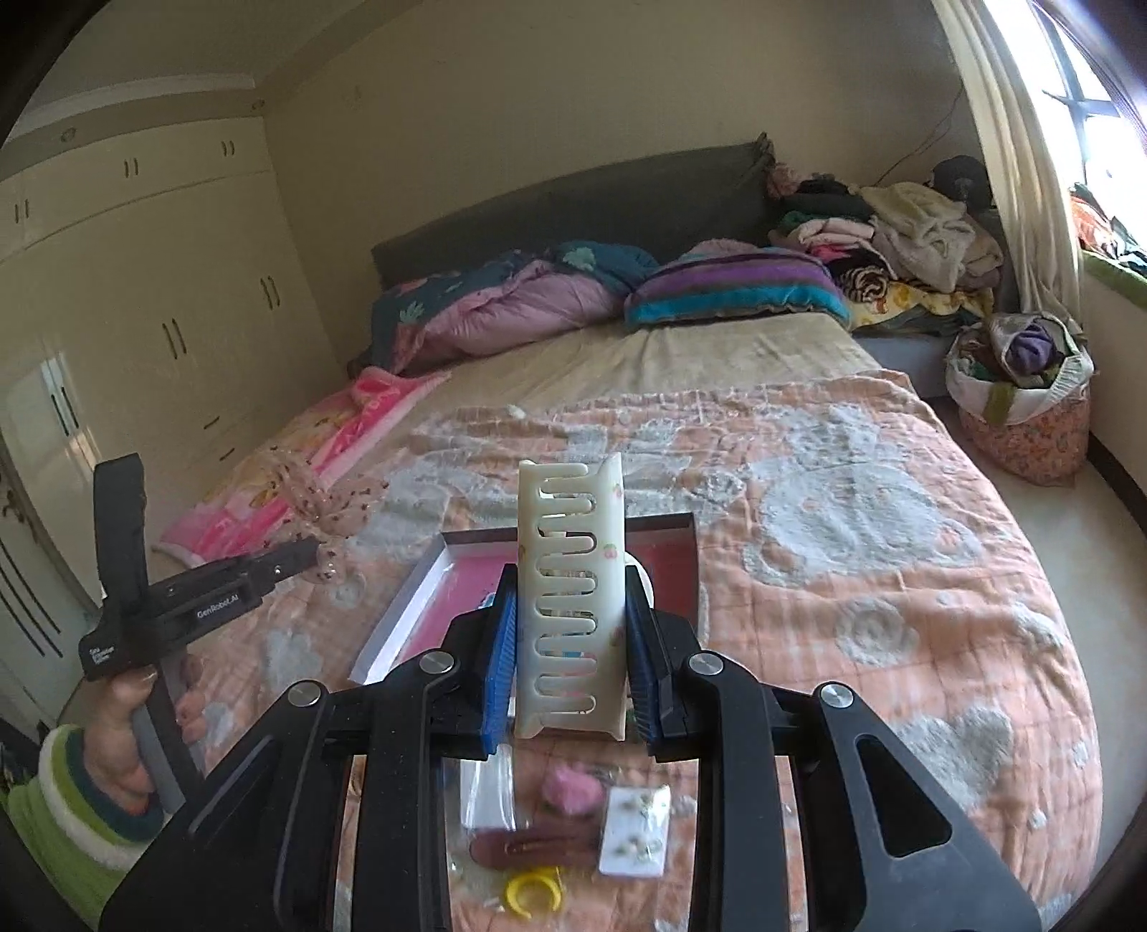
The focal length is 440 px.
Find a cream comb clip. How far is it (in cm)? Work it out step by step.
Location: (574, 596)
Edges: (517, 595), (624, 597)
Size in pixels = sqrt((624 - 517)**2 + (597 - 595)**2) = 107 px
True size ~ 2.6 cm
Distance = focal length * true size / size in pixels = 440 * 2.6 / 107 = 10.7 cm
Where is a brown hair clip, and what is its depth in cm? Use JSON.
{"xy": [535, 847], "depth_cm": 20.6}
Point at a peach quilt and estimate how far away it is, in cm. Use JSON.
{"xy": [897, 574], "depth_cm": 30.9}
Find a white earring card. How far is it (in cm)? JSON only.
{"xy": [636, 829], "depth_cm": 20.6}
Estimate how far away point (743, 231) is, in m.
1.639
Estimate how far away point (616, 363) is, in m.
1.004
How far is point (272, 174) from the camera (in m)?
1.993
